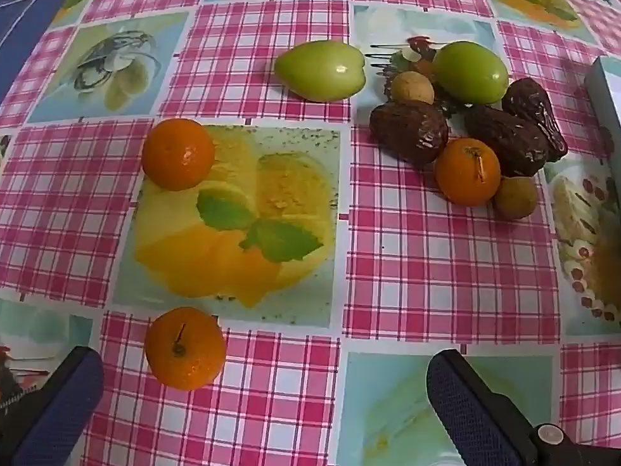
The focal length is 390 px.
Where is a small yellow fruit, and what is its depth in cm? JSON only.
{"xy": [517, 193], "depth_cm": 17.2}
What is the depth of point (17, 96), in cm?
27.7
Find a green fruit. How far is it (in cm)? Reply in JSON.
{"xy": [320, 70], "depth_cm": 20.2}
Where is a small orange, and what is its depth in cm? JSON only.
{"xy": [186, 350], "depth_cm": 15.4}
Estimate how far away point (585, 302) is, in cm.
16.0
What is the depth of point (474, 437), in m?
0.071
